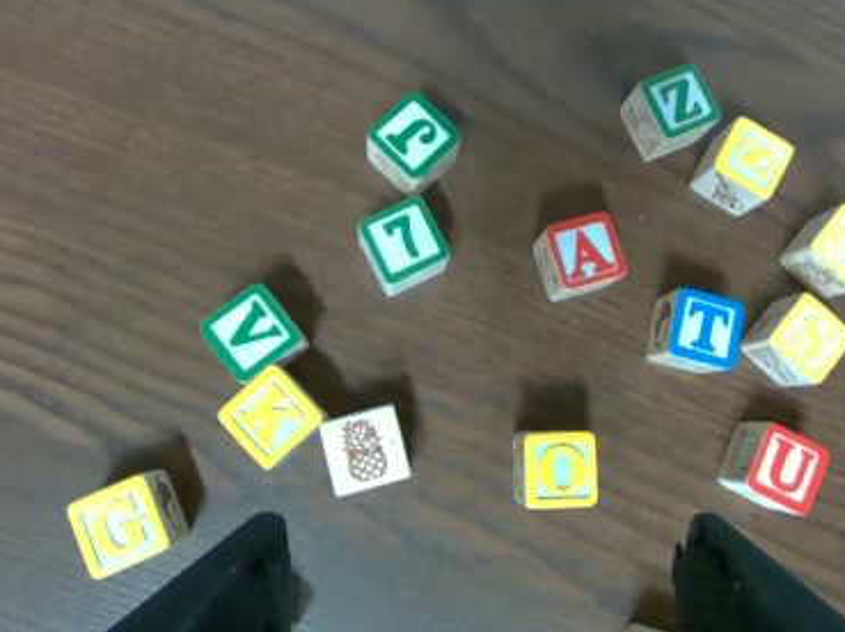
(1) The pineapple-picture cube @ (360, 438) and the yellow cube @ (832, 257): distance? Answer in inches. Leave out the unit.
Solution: 8.7
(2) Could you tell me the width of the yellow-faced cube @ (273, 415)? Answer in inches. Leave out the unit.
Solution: 1.2
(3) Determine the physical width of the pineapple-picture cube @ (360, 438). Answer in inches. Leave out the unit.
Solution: 1.2
